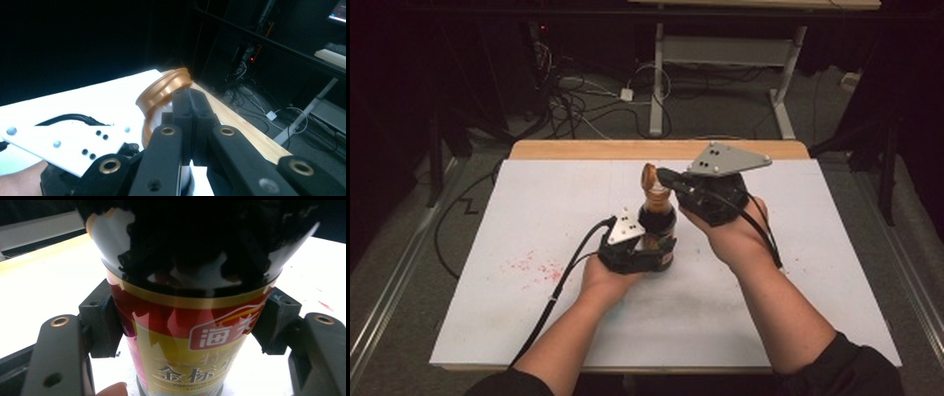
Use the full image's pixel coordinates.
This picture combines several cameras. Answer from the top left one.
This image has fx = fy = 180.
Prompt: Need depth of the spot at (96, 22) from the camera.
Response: 90 centimeters

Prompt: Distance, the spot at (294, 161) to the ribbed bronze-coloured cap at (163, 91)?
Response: 7 centimeters

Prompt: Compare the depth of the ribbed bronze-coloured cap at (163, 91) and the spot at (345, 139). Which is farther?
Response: the spot at (345, 139)

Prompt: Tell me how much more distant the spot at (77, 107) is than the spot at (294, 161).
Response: 37 centimeters

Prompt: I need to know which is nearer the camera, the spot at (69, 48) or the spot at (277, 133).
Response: the spot at (69, 48)

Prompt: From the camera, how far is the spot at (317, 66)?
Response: 83 centimeters

